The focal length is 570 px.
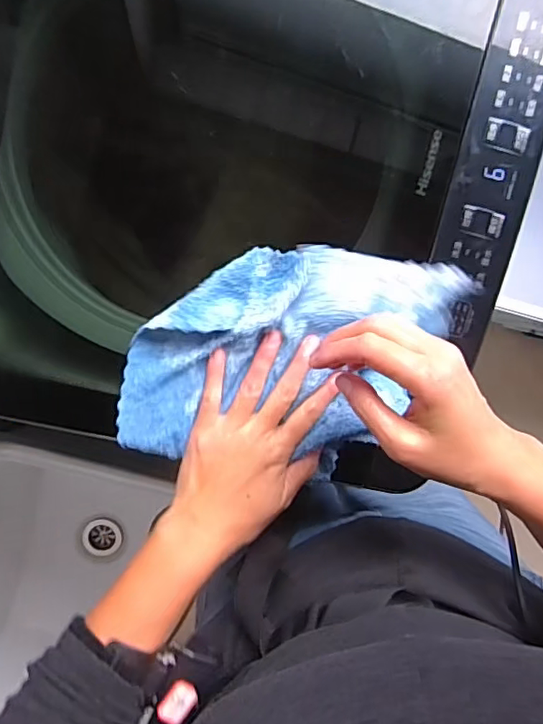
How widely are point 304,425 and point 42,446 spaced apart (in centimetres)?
60.3

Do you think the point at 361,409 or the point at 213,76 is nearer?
the point at 361,409

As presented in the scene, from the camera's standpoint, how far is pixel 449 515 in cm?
55.3

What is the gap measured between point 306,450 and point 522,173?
0.915 ft

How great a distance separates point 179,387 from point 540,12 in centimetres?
39.7

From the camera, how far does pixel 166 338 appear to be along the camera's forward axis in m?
0.439

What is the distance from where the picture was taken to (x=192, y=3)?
153.5cm

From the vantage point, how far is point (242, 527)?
1.409ft

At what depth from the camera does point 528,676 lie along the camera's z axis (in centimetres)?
24.2

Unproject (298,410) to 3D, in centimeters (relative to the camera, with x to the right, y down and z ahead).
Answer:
(2.2, 3.9, 44.5)

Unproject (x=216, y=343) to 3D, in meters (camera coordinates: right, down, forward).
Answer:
(-0.041, -0.013, 0.436)

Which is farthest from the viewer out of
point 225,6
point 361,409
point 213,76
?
point 213,76

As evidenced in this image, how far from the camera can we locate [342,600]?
0.371m

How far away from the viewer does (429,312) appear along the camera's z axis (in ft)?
1.426

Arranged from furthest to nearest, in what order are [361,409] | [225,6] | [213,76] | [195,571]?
[213,76]
[225,6]
[195,571]
[361,409]

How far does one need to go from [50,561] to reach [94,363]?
0.836 metres

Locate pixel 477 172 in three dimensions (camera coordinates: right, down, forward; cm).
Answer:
(16.4, -15.0, 44.6)

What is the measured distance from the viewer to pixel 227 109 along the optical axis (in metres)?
1.733

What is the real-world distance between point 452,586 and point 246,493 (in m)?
0.162

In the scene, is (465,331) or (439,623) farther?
(465,331)

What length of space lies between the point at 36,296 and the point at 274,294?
227mm

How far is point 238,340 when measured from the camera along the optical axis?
433 mm

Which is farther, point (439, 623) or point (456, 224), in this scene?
point (456, 224)
